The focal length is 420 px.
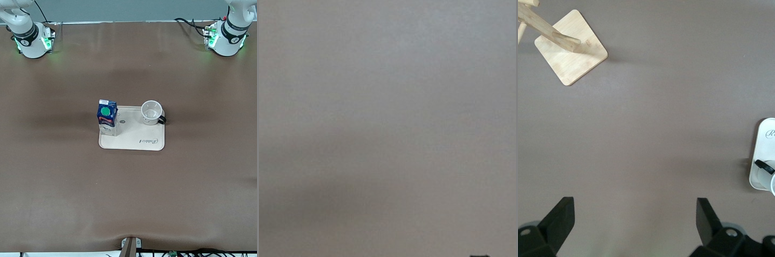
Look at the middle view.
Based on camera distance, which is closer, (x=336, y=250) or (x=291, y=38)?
(x=291, y=38)

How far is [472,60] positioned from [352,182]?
251 mm

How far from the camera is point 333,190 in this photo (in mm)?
623

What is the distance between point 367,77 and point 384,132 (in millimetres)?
84

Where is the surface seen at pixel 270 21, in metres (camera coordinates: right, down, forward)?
(-0.168, -0.154, 0.588)

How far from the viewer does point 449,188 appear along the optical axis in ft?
2.058

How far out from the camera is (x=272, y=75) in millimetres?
598

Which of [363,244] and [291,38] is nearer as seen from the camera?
[291,38]

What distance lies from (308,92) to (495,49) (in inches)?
10.95

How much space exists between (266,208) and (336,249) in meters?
0.122

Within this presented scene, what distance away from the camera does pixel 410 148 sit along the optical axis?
618mm

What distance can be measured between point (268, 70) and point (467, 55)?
289mm

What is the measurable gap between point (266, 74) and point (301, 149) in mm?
121

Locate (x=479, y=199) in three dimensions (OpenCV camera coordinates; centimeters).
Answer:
(13.7, 10.5, 63.1)

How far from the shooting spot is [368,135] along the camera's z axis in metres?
0.613

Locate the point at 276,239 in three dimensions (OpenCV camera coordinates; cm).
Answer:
(-16.7, 16.6, 63.0)

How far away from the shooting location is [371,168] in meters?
0.620

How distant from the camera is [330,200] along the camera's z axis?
0.625 m

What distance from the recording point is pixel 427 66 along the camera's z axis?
0.603m

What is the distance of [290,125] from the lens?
608 mm
